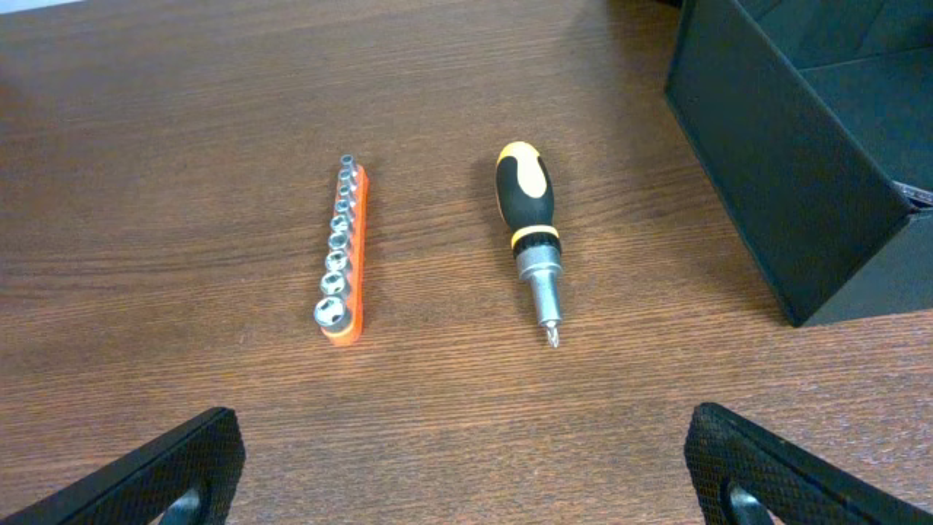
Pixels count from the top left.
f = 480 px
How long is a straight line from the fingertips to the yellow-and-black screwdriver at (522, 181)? 17.4 centimeters
